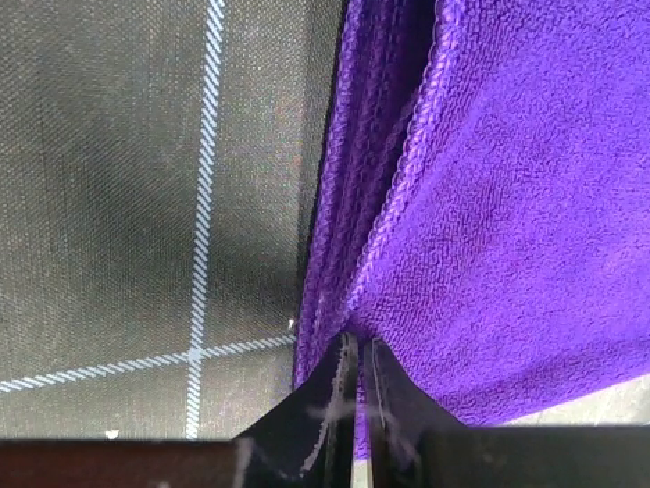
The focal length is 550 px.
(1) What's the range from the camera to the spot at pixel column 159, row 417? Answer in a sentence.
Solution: The spot at pixel column 159, row 417 sits 0.139 m from the camera.
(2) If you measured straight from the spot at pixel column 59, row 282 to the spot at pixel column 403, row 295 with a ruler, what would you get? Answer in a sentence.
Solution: The 3D distance between the spot at pixel column 59, row 282 and the spot at pixel column 403, row 295 comes to 0.080 m.
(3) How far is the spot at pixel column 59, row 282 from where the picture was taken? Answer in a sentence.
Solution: The z-distance from the camera to the spot at pixel column 59, row 282 is 0.114 m.
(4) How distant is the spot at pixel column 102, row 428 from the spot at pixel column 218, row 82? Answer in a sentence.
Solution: Between the spot at pixel column 218, row 82 and the spot at pixel column 102, row 428, the distance is 0.085 m.
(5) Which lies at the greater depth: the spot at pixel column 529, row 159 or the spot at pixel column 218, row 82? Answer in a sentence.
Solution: Between the spot at pixel column 529, row 159 and the spot at pixel column 218, row 82, the greater distance from the camera belongs to the spot at pixel column 529, row 159.
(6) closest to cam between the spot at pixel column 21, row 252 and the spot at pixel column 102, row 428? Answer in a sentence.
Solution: Between the spot at pixel column 21, row 252 and the spot at pixel column 102, row 428, the one closer to the camera is the spot at pixel column 21, row 252.
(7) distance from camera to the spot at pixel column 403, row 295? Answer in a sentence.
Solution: The depth of the spot at pixel column 403, row 295 is 0.143 m.
